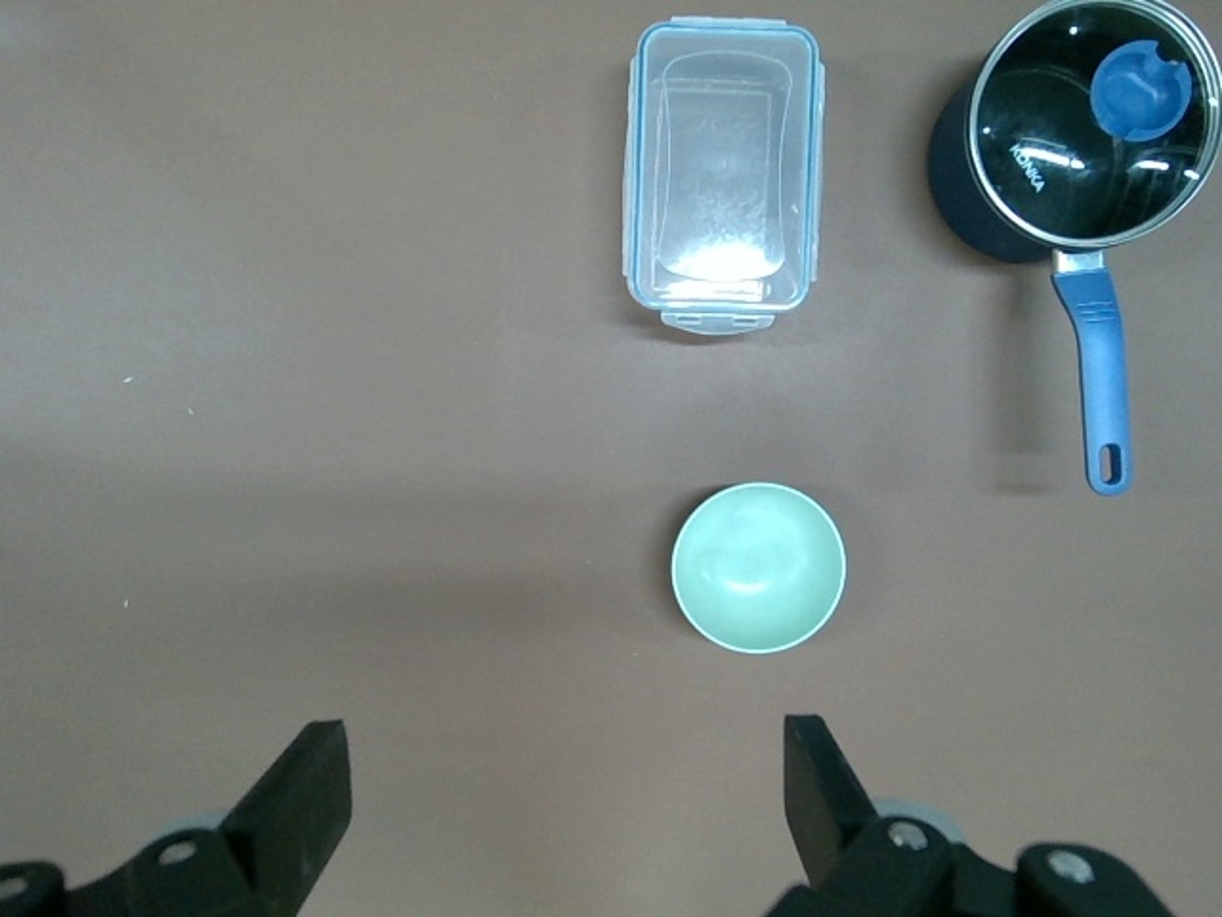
the green bowl at <757, 564> broader than 20 centimetres
Write 1 for yes and 0 for no. 0
